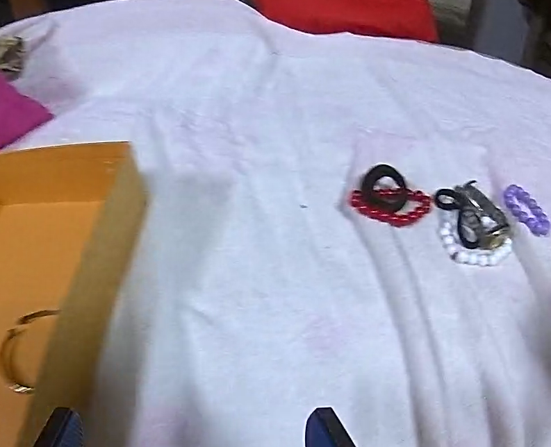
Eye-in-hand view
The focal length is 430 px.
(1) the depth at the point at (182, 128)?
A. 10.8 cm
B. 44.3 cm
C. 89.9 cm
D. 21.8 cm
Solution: B
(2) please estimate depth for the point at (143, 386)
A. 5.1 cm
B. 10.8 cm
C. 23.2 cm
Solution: C
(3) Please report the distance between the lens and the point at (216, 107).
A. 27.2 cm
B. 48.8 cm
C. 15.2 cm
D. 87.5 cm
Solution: B
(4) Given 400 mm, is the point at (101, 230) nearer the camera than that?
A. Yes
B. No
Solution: A
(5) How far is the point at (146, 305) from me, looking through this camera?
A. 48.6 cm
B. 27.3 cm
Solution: B
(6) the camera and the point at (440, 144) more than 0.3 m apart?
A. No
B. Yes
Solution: B
